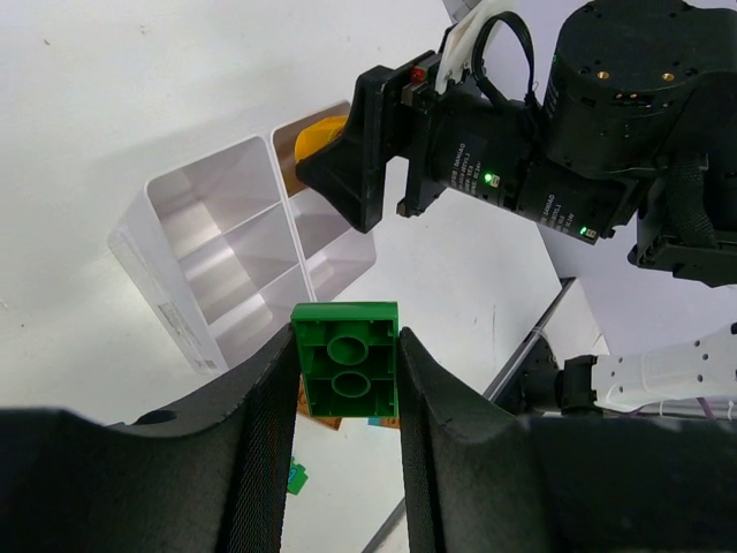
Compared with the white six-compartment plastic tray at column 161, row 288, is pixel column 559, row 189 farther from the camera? nope
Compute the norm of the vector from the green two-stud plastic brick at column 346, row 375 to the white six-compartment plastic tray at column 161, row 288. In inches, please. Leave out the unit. 8.9
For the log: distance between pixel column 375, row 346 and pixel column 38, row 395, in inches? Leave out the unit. 11.9
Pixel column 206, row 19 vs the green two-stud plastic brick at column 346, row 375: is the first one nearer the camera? nope
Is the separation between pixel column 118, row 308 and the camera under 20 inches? yep
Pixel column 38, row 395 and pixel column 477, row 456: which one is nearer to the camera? pixel column 477, row 456
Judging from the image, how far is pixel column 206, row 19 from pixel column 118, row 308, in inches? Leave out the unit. 11.9
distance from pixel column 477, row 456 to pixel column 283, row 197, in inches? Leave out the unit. 12.4
